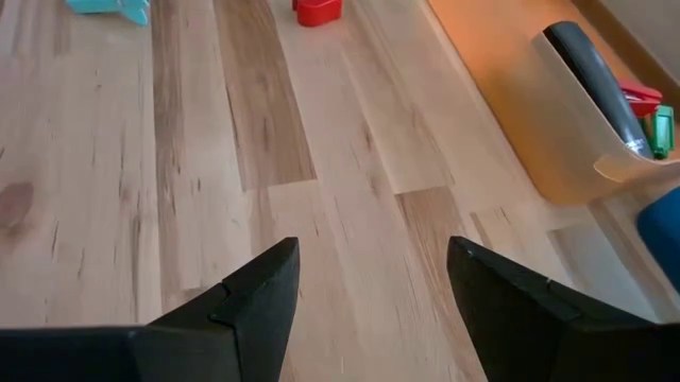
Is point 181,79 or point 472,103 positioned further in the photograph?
point 472,103

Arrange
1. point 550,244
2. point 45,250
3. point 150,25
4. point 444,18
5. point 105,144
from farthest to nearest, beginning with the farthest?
point 444,18
point 150,25
point 550,244
point 105,144
point 45,250

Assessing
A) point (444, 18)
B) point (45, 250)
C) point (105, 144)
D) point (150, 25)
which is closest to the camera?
point (45, 250)

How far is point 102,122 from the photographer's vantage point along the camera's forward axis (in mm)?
200

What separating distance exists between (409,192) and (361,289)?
0.07 metres

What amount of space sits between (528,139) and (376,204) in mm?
118

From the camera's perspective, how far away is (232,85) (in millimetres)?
231

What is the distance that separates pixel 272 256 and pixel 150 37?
0.738 ft

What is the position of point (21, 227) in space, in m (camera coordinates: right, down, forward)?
(-0.157, 0.018, 0.166)

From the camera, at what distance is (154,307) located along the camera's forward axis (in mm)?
160

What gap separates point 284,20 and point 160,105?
12.0 centimetres

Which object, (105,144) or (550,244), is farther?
(550,244)

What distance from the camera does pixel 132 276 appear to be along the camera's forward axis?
164 millimetres

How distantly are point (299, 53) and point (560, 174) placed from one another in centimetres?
19.7

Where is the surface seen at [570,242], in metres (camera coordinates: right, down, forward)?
(0.144, 0.033, 0.219)

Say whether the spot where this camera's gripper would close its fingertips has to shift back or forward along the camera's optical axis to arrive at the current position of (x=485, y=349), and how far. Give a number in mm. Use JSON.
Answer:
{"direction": "back", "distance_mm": 24}

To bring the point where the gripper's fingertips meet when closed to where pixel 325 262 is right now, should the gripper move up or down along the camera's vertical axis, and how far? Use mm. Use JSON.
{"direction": "down", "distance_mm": 20}

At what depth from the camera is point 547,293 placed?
69 mm

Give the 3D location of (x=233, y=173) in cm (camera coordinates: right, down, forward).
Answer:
(-6.5, -1.0, 20.0)

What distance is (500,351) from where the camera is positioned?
78mm

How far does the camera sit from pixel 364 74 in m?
0.26

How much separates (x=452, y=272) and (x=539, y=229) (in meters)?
0.15

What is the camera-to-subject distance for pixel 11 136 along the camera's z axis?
7.32 inches

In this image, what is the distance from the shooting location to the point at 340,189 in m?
0.21

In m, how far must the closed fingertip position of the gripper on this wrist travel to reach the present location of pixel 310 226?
0.09

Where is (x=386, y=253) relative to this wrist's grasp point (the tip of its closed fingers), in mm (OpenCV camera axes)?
(13, 16, 85)

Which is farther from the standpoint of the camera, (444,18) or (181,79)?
(444,18)
